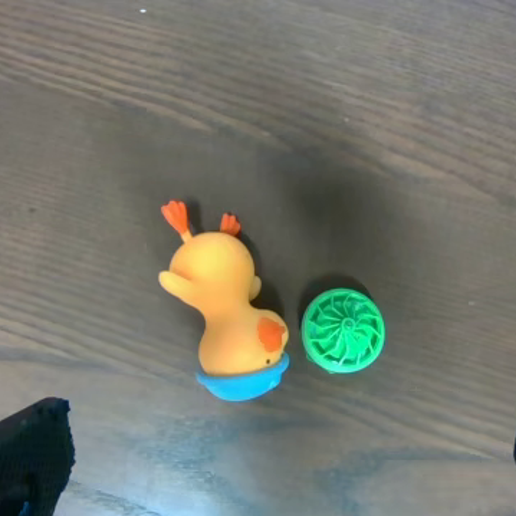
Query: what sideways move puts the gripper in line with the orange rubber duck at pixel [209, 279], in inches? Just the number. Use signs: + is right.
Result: -1.8
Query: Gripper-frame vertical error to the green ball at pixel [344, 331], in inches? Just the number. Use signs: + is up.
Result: -3.6
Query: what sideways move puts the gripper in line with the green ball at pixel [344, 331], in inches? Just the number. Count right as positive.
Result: 1.3
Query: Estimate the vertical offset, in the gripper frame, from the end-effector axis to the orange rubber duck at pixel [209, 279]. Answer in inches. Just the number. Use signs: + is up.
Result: -2.2
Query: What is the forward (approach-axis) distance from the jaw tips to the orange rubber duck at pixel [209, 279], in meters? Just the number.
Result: 0.165
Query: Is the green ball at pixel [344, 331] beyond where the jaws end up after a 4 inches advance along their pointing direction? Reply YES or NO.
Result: YES
